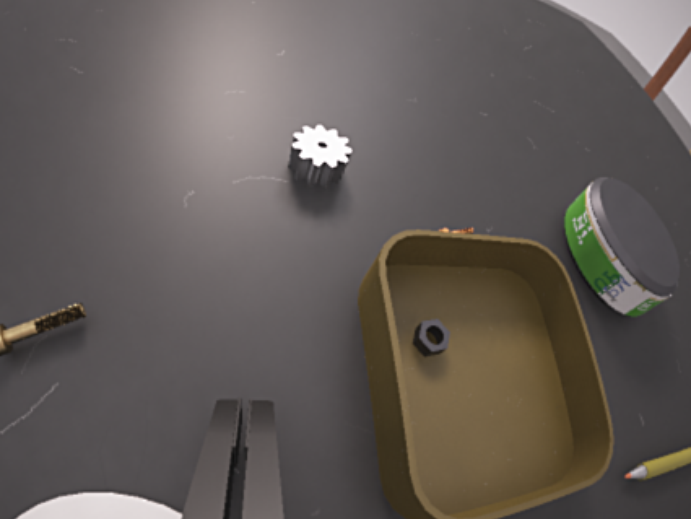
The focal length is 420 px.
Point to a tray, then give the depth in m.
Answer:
[488,383], 0.163 m

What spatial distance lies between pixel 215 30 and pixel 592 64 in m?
0.505

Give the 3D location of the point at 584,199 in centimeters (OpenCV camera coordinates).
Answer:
(14.4, -3.7, 22.0)

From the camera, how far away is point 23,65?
0.197 metres

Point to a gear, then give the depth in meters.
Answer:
[319,157], 0.187 meters

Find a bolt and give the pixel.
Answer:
(36,327)

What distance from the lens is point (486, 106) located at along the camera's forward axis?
290 millimetres

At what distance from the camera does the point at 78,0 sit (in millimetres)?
253

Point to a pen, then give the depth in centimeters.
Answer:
(673,461), 16.3 centimeters

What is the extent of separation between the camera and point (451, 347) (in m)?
0.167

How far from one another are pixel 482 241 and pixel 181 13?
0.887ft

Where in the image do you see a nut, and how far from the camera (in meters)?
(438, 335), 0.165 meters

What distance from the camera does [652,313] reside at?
0.229 meters

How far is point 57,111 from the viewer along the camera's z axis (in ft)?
0.598

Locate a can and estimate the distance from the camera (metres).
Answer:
(621, 248), 0.192 metres

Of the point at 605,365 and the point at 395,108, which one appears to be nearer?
the point at 605,365

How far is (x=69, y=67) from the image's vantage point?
20.4 centimetres

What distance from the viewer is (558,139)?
0.988 ft

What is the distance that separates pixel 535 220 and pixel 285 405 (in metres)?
0.182

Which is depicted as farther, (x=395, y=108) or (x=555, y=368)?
(x=395, y=108)

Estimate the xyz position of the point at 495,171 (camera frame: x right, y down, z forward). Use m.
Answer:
(0.094, -0.055, 0.246)
